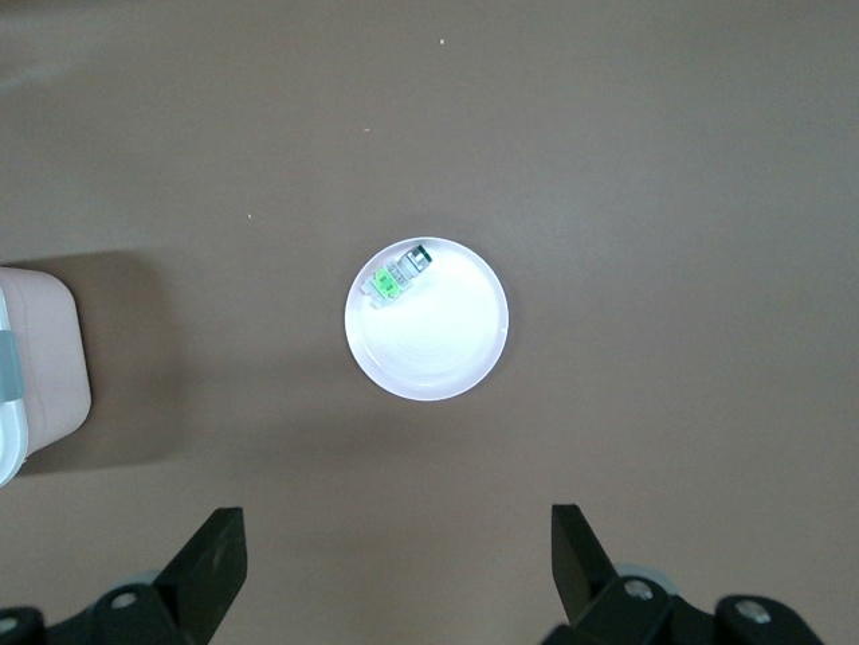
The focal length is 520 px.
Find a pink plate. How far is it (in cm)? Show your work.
Pixel: (444, 351)
Edge pixels: (368, 377), (484, 261)
Span in pixels = √((484 - 368)² + (377 - 261)²) = 164 px
Real span ≈ 18.6 cm
Depth = focal length · real span / span in pixels = 520 · 18.6 / 164 = 59.0 cm
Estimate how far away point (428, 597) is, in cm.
63.2
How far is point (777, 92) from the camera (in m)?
0.569
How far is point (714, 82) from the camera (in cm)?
57.1
